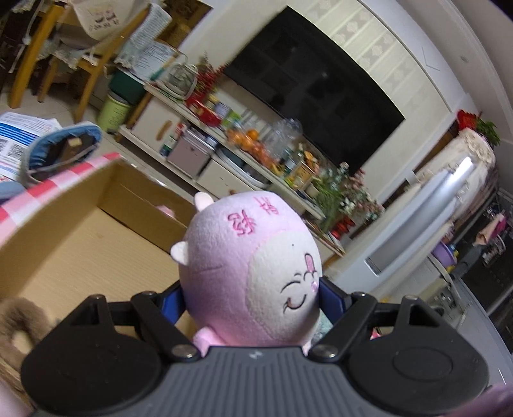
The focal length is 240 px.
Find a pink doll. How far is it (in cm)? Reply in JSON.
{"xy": [253, 273], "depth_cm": 9.8}
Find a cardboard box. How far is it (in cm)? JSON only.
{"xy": [80, 253], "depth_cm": 23.1}
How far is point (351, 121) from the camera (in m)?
1.40
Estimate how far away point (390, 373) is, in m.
0.04
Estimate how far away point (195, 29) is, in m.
1.15
